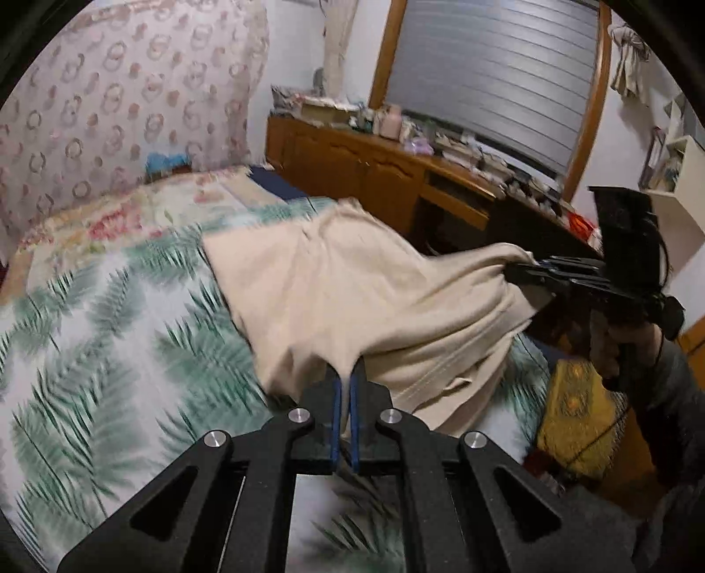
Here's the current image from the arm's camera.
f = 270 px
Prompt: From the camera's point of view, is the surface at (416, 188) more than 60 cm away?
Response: Yes.

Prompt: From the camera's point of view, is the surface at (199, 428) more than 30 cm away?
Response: No.

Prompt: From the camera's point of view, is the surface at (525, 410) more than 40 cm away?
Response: No.

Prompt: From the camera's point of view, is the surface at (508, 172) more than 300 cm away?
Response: No.

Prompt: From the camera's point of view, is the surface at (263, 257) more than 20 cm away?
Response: Yes.

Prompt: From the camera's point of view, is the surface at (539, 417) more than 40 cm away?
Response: No.

